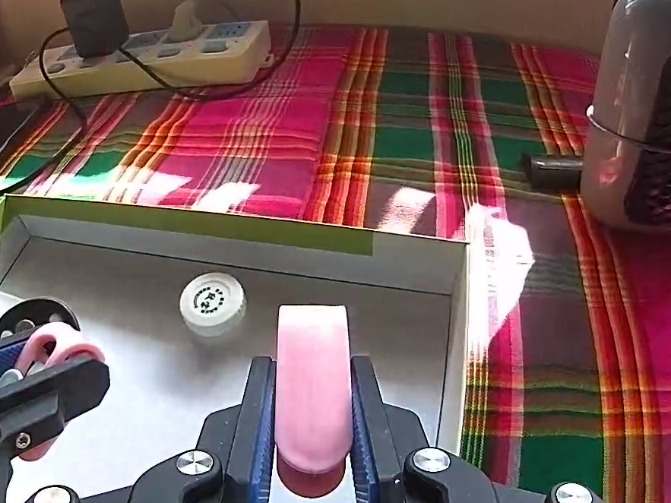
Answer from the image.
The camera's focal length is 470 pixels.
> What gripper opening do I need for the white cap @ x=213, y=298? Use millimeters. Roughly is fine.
Roughly 27 mm
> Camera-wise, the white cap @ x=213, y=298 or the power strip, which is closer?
The white cap
